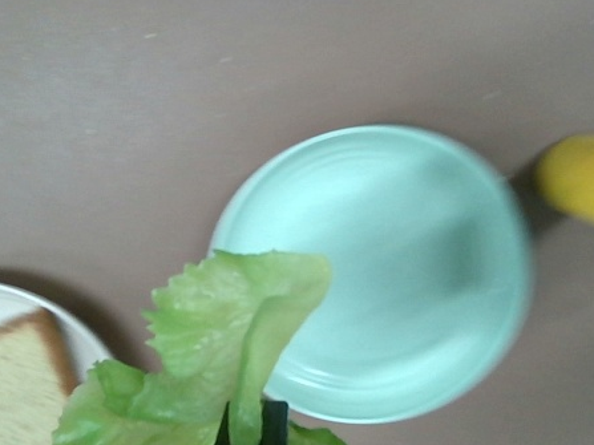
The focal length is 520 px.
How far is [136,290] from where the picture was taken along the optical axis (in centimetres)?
35.0

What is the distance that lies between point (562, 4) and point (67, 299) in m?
0.366

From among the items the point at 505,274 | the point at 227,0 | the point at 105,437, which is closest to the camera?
the point at 105,437

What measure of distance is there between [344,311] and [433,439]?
130mm

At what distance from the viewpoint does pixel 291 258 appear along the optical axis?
0.147 meters

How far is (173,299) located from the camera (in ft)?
0.492

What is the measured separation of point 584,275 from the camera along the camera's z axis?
1.142ft

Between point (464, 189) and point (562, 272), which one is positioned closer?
point (464, 189)

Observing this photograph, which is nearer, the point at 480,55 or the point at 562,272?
the point at 480,55

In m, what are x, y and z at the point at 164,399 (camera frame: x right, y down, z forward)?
(-0.039, 0.052, 0.150)

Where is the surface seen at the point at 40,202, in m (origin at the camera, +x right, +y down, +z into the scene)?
(-0.168, -0.013, 0.335)

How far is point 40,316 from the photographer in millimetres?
334

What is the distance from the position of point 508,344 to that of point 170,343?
0.287m

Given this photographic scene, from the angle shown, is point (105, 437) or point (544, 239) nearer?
point (105, 437)

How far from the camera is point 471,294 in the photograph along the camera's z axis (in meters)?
0.341

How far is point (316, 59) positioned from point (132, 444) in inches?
9.42

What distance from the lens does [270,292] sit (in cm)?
14.5

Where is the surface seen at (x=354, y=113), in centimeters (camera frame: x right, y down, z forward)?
(3.5, -6.7, 32.2)

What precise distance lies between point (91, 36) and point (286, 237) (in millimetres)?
169

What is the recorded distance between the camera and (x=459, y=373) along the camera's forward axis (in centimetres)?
34.3

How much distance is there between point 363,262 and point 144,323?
158 millimetres

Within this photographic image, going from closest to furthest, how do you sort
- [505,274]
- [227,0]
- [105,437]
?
1. [105,437]
2. [227,0]
3. [505,274]

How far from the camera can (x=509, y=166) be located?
33.0cm
